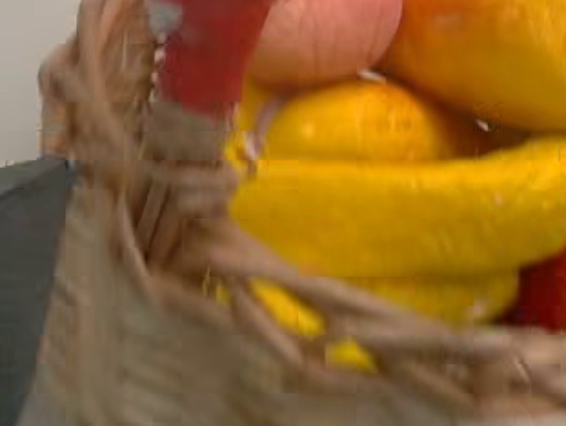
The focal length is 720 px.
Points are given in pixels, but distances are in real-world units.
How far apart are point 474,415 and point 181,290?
5.6cm

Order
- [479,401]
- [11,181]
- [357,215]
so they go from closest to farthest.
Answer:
1. [11,181]
2. [479,401]
3. [357,215]

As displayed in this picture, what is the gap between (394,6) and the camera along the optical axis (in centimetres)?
22.6

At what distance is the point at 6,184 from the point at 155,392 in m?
0.084

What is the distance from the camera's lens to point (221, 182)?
0.134m

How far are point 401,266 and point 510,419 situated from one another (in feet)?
0.236

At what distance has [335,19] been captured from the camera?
213 millimetres

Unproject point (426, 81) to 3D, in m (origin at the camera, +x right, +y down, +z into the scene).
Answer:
(0.047, -0.043, 0.229)

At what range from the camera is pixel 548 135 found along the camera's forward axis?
0.215 m

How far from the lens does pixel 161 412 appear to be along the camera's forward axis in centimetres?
15.8

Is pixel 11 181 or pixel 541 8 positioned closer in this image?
pixel 11 181

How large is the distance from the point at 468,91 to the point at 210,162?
0.381 feet

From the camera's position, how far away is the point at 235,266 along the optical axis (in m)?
0.132

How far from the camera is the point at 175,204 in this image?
0.439 ft

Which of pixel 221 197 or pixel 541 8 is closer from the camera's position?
pixel 221 197

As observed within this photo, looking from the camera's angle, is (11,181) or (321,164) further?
(321,164)

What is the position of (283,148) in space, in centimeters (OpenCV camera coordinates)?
(0.0, -1.9, 21.3)

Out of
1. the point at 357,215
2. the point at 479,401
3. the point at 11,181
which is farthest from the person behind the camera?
the point at 357,215

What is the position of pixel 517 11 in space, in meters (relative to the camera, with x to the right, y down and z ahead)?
(0.069, -0.059, 0.206)

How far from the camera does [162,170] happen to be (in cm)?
13.2

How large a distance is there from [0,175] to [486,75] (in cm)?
16.4

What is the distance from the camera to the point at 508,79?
0.210 m
